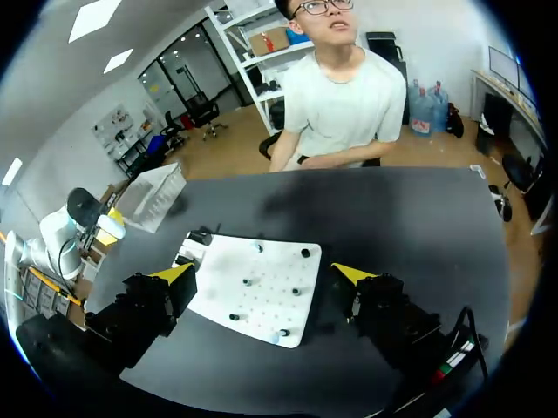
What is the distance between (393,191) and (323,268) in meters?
0.192

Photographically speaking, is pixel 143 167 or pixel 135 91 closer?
pixel 143 167

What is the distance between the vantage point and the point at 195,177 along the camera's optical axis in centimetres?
232.1

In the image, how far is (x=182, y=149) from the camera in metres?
3.425

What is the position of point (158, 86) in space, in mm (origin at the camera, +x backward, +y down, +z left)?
(-3593, -3169, 3001)

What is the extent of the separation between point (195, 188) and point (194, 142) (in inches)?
130.72

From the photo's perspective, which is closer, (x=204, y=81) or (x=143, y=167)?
(x=143, y=167)

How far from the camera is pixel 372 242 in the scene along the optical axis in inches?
9.58

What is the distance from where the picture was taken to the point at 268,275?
0.878ft

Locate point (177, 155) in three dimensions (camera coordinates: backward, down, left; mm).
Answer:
(-3321, -965, 1845)

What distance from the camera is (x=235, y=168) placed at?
6.760 ft

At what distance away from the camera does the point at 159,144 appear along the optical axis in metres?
3.284

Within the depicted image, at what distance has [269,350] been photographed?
193 mm

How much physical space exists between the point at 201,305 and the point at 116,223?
0.645 feet

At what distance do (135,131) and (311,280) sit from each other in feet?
16.863

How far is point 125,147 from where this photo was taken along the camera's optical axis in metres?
2.979

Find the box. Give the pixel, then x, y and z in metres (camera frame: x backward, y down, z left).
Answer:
[153,196], at (-0.469, -0.020, 0.342)

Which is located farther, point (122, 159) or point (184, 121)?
point (184, 121)
